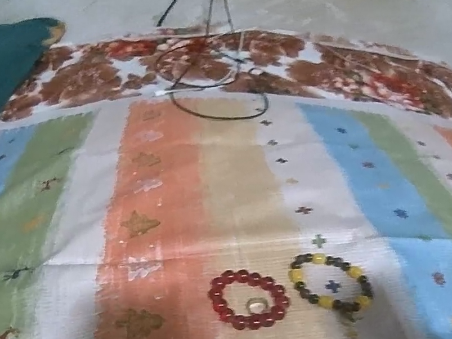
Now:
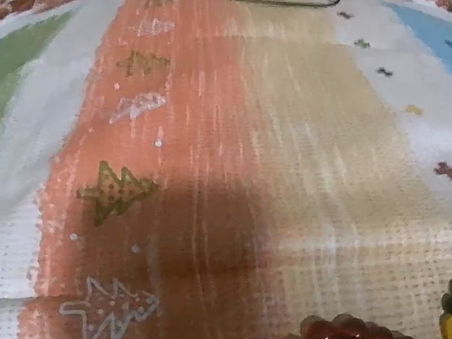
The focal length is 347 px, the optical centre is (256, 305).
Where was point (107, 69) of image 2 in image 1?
[127, 162]
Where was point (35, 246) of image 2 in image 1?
[103, 244]
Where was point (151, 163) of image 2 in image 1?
[156, 212]
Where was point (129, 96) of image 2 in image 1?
[142, 179]
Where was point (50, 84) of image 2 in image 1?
[94, 166]
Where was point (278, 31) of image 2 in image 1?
[222, 139]
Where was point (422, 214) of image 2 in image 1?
[283, 230]
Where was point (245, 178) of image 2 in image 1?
[199, 219]
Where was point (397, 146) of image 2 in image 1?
[276, 201]
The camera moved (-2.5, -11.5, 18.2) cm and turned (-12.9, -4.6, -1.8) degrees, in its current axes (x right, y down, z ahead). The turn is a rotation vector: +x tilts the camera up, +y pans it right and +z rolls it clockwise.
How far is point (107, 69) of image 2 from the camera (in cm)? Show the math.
In image 1: (127, 162)
Lens distortion: too large to triangulate
Depth by eye: about 19.8 cm
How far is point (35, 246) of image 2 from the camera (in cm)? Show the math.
In image 1: (103, 244)
Lens distortion: too large to triangulate
Depth by eye: about 14.2 cm
